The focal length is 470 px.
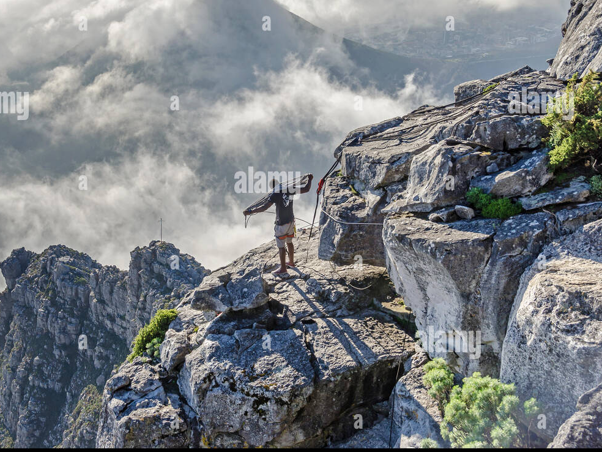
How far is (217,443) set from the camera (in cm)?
1859

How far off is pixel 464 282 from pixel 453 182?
4204mm

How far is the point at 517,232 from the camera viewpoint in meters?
16.5

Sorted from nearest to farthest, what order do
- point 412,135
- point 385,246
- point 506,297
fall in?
point 506,297, point 385,246, point 412,135

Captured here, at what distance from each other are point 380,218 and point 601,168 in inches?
357

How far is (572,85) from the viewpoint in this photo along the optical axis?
19.6 m

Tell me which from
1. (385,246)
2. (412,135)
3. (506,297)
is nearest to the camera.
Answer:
(506,297)

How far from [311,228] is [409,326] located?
10002 mm

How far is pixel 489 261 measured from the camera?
16649 millimetres

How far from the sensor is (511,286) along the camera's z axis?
16.4 meters

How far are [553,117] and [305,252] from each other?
15.4 m

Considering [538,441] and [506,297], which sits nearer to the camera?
[538,441]

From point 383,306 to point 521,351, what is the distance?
8.40 meters

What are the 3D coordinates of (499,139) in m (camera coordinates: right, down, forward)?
(7.93, -3.49, 19.38)

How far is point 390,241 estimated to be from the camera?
19.3 meters

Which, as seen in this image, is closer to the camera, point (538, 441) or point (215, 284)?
point (538, 441)

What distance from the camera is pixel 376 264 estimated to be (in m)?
24.7

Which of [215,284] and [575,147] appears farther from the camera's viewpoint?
[215,284]

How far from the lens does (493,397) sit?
1405 centimetres

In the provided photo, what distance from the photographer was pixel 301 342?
20.0m

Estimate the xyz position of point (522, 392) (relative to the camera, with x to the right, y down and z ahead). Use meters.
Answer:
(6.60, 4.98, 14.72)

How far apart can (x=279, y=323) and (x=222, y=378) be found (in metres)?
4.16
